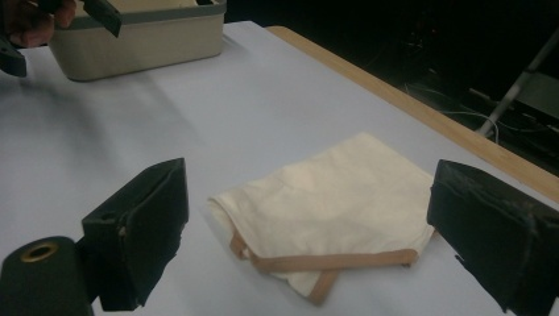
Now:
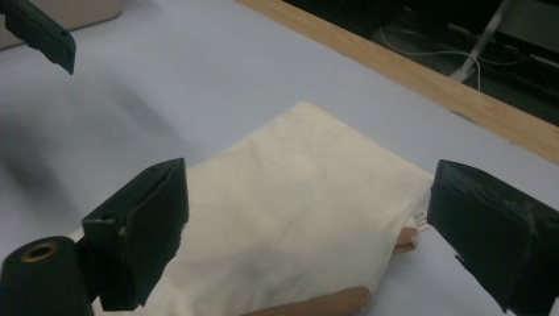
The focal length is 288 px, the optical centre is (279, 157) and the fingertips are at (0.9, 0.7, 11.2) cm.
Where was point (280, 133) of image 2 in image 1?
[349, 152]
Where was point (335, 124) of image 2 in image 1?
[388, 151]
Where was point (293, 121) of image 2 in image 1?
[358, 145]
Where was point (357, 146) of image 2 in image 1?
[405, 168]
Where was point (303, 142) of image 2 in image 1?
[366, 160]
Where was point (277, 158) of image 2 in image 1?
[349, 167]
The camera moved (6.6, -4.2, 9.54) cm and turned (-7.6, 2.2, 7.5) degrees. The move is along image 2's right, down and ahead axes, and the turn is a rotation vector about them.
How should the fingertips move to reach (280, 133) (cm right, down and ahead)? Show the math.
In image 1: (349, 152)
Lens distortion: small
Corrected for the turn = (349, 152) rotated by (7.6, -2.2, -7.5) degrees = (334, 105)
Disparity in x = 334 − 280 = 54 px
Pixels from centre = 334 − 279 = 55 px
Depth = (focal length × move right − pixels from centre × move ahead) ÷ disparity = (288 × 6.6 − 55 × 9.54) ÷ 54 = (1900.8 − 524.7) ÷ 54 = 1376.1 ÷ 54 = 25.5 cm
Right of the camera = (x − centre x) × depth ÷ focal length = (280 − 279) × 25.5 ÷ 288 = 0.1 cm
Down from the camera = (y − centre y) × depth ÷ focal length = (133 − 157) × 25.5 ÷ 288 = -2.1 cm
Offset = (right, down, depth) − fingertips = (0.1, -2.1, 25.5) − (0.9, 0.7, 11.2) = (-0.8, -2.8, 14.3) cm
Between the fingers? no
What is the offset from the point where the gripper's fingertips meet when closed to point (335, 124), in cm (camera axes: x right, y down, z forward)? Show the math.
In image 1: (388, 151)
Lens distortion: small
Corrected for the turn = (388, 151) rotated by (7.6, -2.2, -7.5) degrees = (373, 99)
Disparity in x = 373 − 335 = 38 px
Pixels from centre = 373 − 279 = 94 px
Depth = (focal length × move right − pixels from centre × move ahead) ÷ disparity = (288 × 6.6 − 94 × 9.54) ÷ 38 = (1900.8 − 896.76) ÷ 38 = 1004.04 ÷ 38 = 26.4 cm
Right of the camera = (x − centre x) × depth ÷ focal length = (335 − 279) × 26.4 ÷ 288 = 5.1 cm
Down from the camera = (y − centre y) × depth ÷ focal length = (124 − 157) × 26.4 ÷ 288 = -3.0 cm
Offset = (right, down, depth) − fingertips = (5.1, -3.0, 26.4) − (0.9, 0.7, 11.2) = (4.2, -3.7, 15.2) cm
Between the fingers? no
